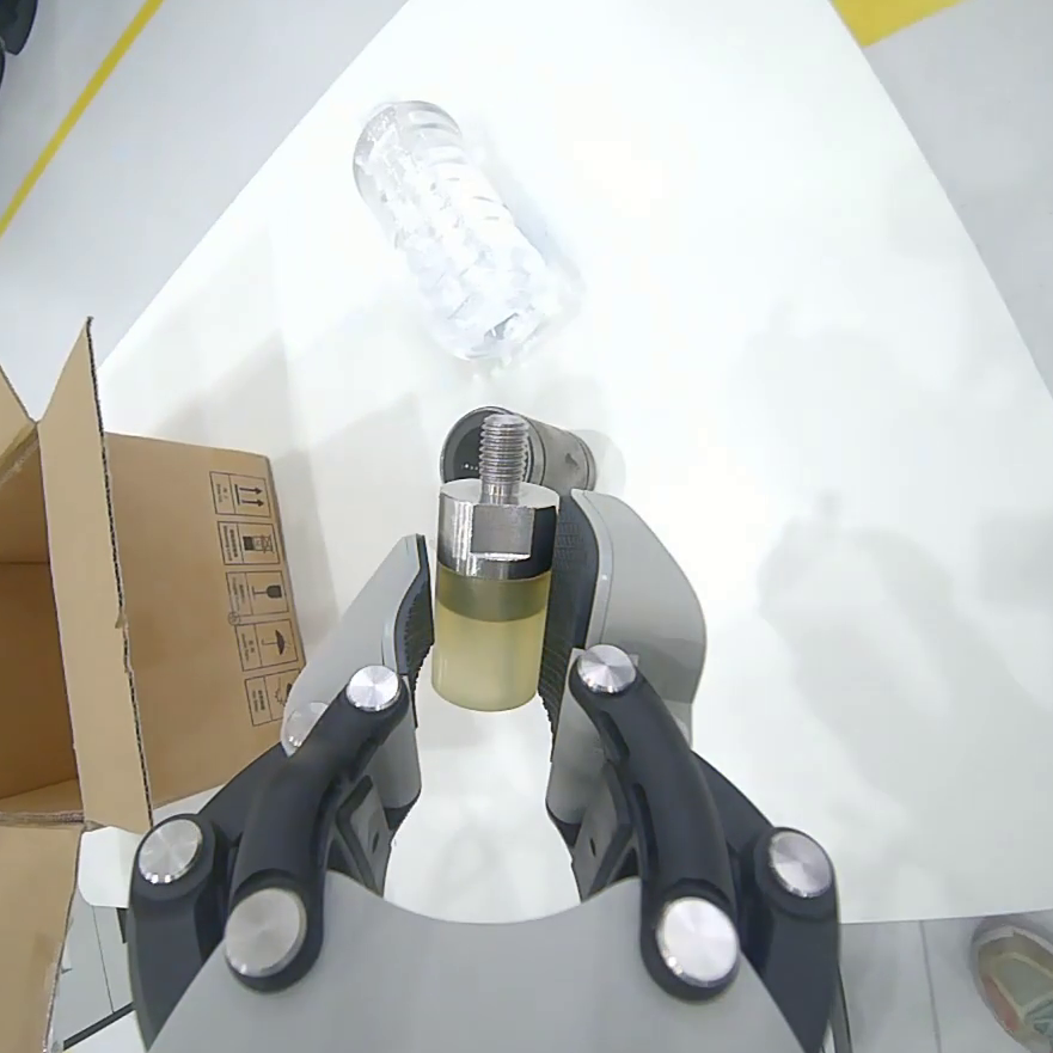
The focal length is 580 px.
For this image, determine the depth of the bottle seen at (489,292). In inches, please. 12.2 in
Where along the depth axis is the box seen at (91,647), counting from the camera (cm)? 26.6 cm
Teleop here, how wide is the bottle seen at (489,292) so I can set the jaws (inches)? 2.4 in
